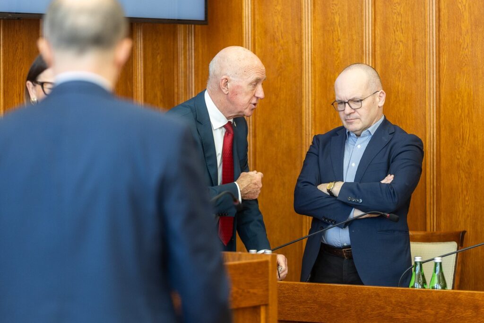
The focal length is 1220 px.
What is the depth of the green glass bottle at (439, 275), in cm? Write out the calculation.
Opposite edges: (438, 256), (438, 289)
Actual span ≈ 14.2 cm
Apparent span = 289 - 256 = 33 px
Distance from the camera = focal length · actual span / apparent span = 1220 · 14.2 / 33 = 525.0 cm
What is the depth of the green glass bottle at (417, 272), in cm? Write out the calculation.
Opposite edges: (418, 256), (417, 288)
Actual span ≈ 14.2 cm
Apparent span = √((418 - 417)² + (288 - 256)²) = 32 px
Distance from the camera = focal length · actual span / apparent span = 1220 · 14.2 / 32 = 541.4 cm
